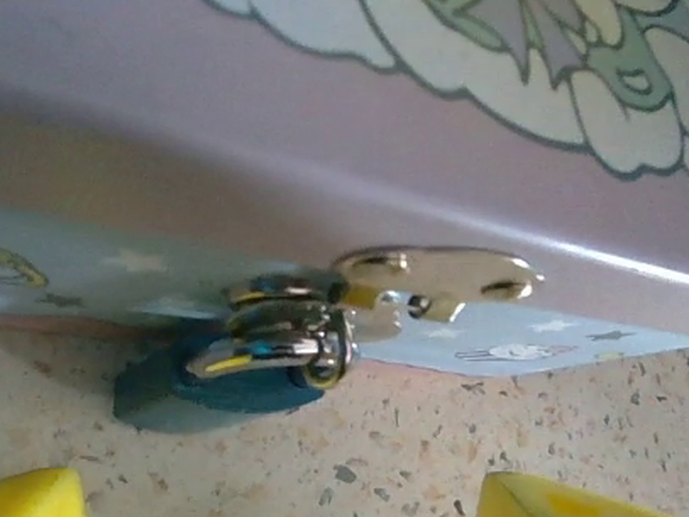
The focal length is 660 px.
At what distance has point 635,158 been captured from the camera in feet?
0.22

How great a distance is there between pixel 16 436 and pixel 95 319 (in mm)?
22

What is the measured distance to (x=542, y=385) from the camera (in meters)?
0.16

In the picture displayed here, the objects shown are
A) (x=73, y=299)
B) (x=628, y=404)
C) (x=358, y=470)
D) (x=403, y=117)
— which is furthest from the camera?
(x=628, y=404)

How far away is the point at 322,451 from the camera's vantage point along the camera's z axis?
0.405ft

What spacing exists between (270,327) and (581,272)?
0.03 metres

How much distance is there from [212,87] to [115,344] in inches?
2.92

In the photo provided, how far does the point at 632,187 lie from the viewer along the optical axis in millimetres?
65

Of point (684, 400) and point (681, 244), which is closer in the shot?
point (681, 244)

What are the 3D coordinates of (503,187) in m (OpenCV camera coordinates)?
(0.013, -0.006, 0.055)

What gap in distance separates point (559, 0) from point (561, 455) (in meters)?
0.12

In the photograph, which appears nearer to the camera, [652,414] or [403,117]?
[403,117]

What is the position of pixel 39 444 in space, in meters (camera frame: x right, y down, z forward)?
(-0.046, 0.028, 0.095)

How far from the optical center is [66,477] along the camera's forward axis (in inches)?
3.28

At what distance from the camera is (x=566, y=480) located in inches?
6.29

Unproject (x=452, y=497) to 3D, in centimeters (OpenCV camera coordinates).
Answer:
(2.2, 4.9, 13.9)

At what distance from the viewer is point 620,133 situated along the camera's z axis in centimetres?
6.6

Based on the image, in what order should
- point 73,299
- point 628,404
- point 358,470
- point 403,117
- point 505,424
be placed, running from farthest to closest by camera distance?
1. point 628,404
2. point 505,424
3. point 358,470
4. point 73,299
5. point 403,117

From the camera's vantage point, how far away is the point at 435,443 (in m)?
0.14

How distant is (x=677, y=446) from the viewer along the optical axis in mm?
189

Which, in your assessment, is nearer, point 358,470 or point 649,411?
point 358,470

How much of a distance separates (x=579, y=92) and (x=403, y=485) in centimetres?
9.2
